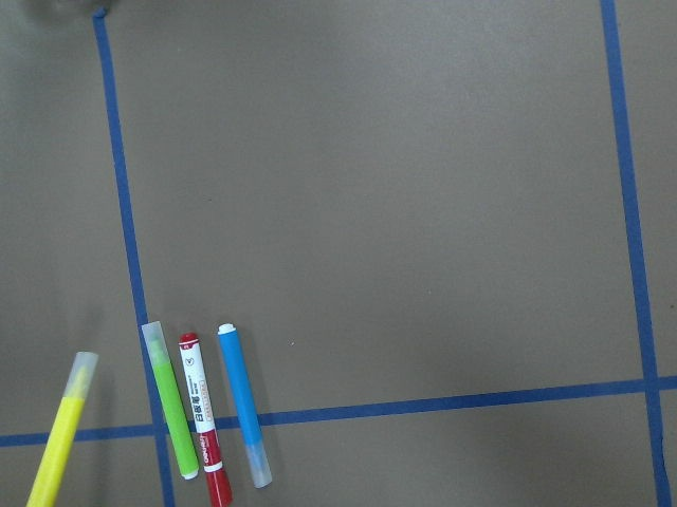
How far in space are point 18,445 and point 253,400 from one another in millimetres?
224

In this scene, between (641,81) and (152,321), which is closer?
(641,81)

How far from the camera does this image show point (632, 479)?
36.9cm

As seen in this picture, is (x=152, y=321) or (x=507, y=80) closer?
(x=507, y=80)

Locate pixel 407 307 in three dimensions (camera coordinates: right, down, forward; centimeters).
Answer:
(5.5, 4.4, 38.7)

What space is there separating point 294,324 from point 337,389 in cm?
6.3

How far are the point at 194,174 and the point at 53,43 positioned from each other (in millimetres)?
171

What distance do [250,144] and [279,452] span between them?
25.6cm

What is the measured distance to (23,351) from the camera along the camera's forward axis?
0.431 meters

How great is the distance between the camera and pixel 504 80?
37.3 centimetres

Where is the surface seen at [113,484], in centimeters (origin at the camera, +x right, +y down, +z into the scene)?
(-19.5, 20.2, 42.3)

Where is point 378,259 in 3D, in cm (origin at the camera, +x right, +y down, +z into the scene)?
(3.1, 0.6, 38.9)

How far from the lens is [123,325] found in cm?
41.8

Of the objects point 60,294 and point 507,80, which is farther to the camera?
point 60,294

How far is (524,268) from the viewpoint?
1.230ft

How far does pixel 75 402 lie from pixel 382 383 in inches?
8.92

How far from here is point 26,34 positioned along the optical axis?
42.1 cm

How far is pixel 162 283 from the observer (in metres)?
0.413

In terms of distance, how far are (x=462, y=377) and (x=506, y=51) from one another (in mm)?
254

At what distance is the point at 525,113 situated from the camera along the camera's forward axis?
14.64 inches

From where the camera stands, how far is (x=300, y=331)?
39.9cm
